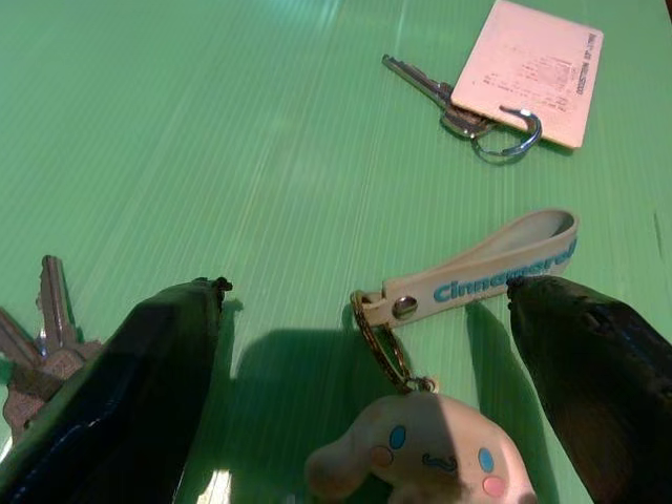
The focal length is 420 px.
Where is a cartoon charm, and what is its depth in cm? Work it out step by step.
Pixel: (414, 458)
Edges: (320, 447), (516, 447)
Apparent span = 516 - 320 = 196 px
True span ~ 4.1 cm
Depth = focal length * true span / apparent span = 420 * 4.1 / 196 = 8.8 cm
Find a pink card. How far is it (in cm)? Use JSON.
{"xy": [531, 68], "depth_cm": 15.8}
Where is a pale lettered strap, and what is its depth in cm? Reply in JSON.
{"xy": [488, 269], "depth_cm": 11.4}
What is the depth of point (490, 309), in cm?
11.8
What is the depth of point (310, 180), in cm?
13.5
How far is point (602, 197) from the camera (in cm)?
13.7
